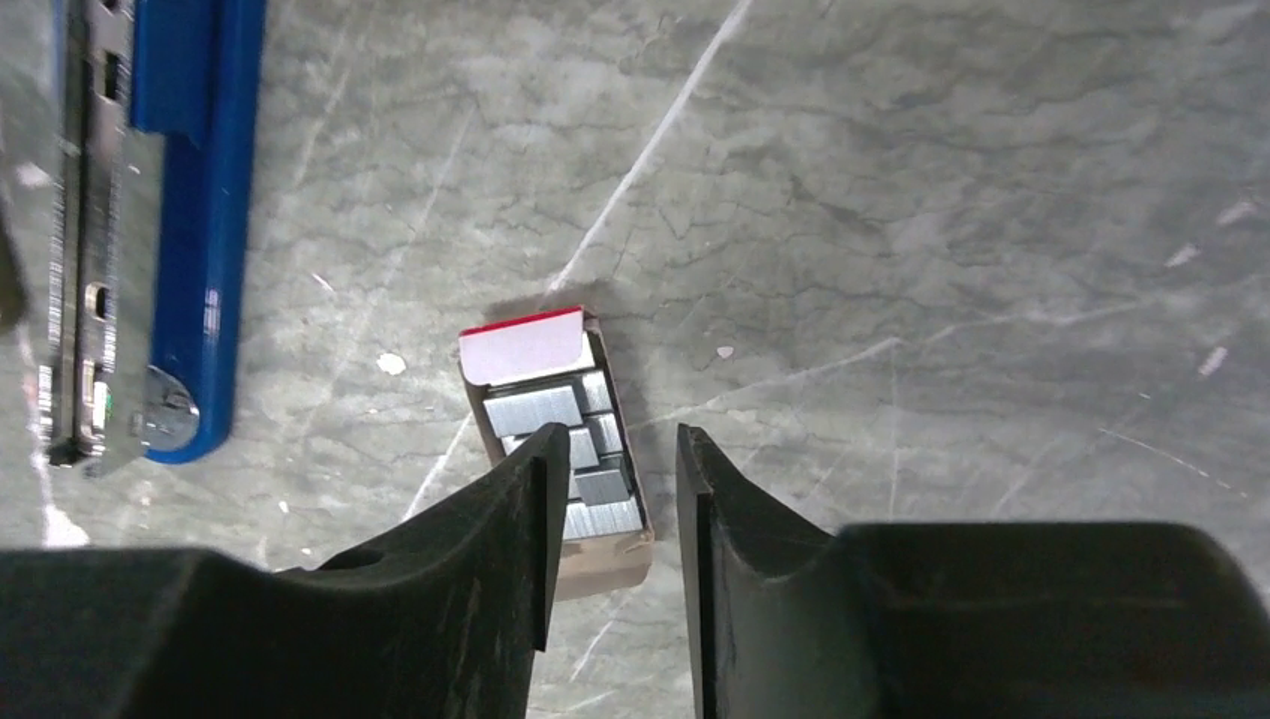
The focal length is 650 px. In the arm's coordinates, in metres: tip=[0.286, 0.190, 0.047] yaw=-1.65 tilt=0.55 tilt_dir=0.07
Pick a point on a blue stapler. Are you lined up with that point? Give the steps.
Blue stapler: at (156, 56)
Where the gripper would land: (641, 377)
Gap right in the image ≈ -0.106 m
Gap up in the image ≈ 0.084 m
Image right, in the arm's axes = (cos(yaw), sin(yaw)) = (cos(-1.65), sin(-1.65)) = (-0.079, -0.997)
Image up, in the arm's axes = (-sin(yaw), cos(yaw)) = (0.997, -0.079)
Move = gap right × image right + gap up × image up = -0.106 × (-0.079, -0.997) + 0.084 × (0.997, -0.079) = (0.092, 0.099) m
Goal = tip + move = (0.286, 0.190) + (0.092, 0.099) = (0.378, 0.289) m
Length of the move = √(0.092² + 0.099²) = 0.135 m
Lined up (within 0.02 m)? 0.135 ≥ 0.02, so no
